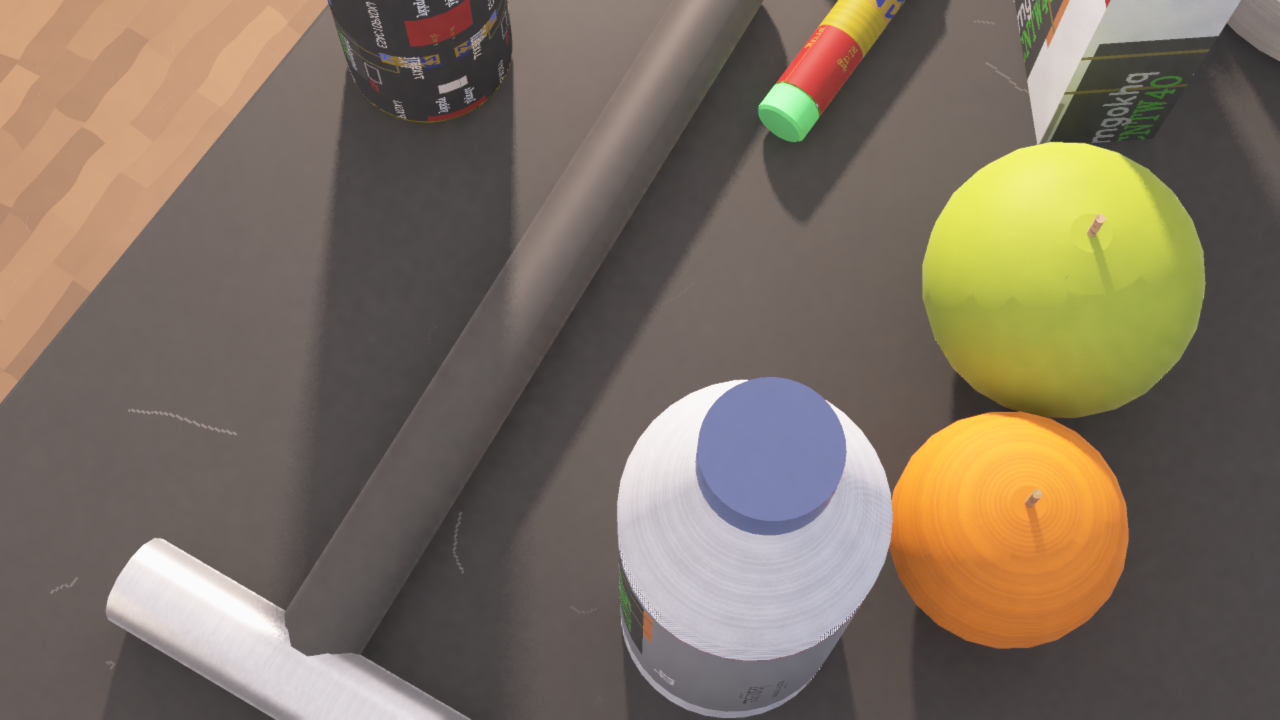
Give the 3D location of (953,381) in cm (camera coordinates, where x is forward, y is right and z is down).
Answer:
(56.0, 9.5, 0.7)

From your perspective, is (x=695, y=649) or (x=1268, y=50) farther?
(x=1268, y=50)

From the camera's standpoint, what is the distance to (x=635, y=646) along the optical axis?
50.2cm

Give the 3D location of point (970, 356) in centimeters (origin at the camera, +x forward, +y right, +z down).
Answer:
(51.6, 9.3, -0.1)

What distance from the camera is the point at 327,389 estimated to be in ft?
1.831

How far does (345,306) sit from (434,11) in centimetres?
10.1

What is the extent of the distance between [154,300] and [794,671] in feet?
0.776

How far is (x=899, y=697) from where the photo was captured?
53.0 cm

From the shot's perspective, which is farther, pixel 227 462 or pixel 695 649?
pixel 227 462

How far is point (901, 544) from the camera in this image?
50.4 centimetres

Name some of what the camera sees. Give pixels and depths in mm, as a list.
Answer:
- bottle [746,543]: 386 mm

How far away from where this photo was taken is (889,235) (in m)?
0.575

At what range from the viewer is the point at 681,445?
0.402 meters

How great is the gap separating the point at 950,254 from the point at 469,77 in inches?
6.20

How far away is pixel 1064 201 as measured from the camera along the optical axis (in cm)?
50.1

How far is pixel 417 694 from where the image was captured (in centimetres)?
51.0

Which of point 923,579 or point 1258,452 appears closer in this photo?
point 923,579

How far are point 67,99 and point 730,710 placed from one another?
3.666 feet
